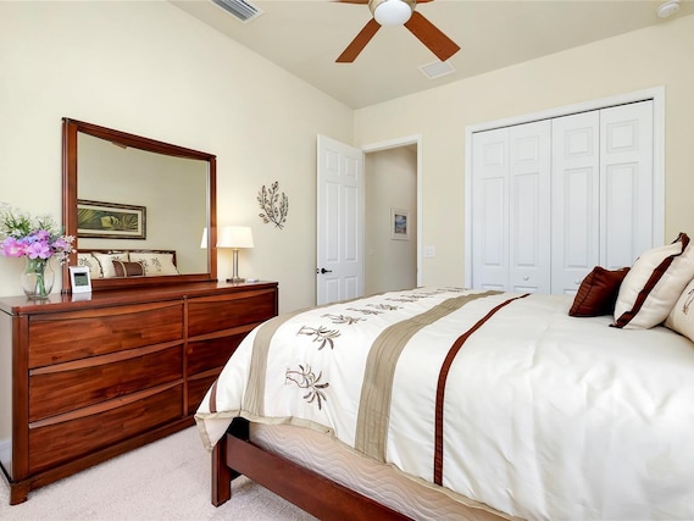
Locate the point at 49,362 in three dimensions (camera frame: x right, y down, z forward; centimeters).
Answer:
(-135, 47, 167)

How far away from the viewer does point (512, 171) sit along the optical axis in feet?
11.2

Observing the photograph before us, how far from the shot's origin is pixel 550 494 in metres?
0.81

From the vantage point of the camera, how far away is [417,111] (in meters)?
3.93

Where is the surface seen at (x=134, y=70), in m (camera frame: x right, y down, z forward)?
(-1.42, -1.28, 2.44)

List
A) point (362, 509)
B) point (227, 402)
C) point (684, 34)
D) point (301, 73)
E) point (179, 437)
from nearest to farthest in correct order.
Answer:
point (362, 509), point (227, 402), point (179, 437), point (684, 34), point (301, 73)

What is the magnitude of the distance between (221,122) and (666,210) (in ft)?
11.9

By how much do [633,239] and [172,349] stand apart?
3519 mm

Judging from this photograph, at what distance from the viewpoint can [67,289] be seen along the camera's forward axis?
210cm

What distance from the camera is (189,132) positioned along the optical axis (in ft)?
9.10

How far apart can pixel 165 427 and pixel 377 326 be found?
1.59 m

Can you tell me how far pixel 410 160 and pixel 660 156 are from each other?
3421 millimetres

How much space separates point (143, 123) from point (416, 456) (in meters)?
2.64

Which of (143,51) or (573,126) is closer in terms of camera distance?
(143,51)

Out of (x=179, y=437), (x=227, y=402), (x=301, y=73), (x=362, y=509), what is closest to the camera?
(x=362, y=509)

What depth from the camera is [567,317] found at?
58.1 inches

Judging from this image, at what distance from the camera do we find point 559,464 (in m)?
0.80

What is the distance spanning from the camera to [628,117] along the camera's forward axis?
2.86 meters

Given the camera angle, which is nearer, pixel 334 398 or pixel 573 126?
pixel 334 398

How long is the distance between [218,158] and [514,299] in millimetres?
2468

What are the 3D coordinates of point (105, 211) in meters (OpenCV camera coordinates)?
(-1.51, -0.31, 2.30)

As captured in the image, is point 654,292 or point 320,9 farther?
point 320,9

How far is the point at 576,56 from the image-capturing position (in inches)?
120
